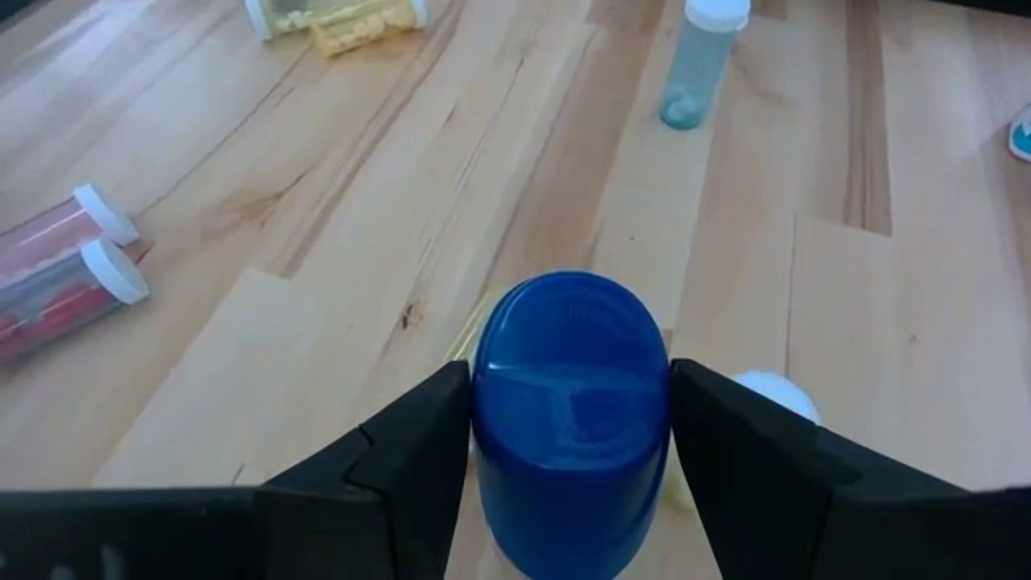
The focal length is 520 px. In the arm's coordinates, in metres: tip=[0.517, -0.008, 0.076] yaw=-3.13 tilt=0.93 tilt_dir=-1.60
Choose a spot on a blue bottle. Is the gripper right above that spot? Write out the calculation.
Blue bottle: at (567, 410)
Spot straight below the gripper: (569, 385)
Gap right in the picture ≈ -0.003 m
Gap up in the picture ≈ -0.010 m
Picture right, in the arm's axes = (cos(yaw), sin(yaw)) = (cos(-3.13), sin(-3.13)) = (-1.000, -0.012)
Picture up, in the arm's axes = (-sin(yaw), cos(yaw)) = (0.012, -1.000)
Move = gap right × picture right + gap up × picture up = -0.003 × (-1.000, -0.012) + (-0.010) × (0.012, -1.000) = (0.003, 0.010) m
Target = tip + move = (0.517, -0.008) + (0.003, 0.010) = (0.520, 0.002) m
Distance to move = √(0.003² + 0.010²) = 0.010 m
Lined up (within 0.02 m)? 0.010 < 0.02, so yes
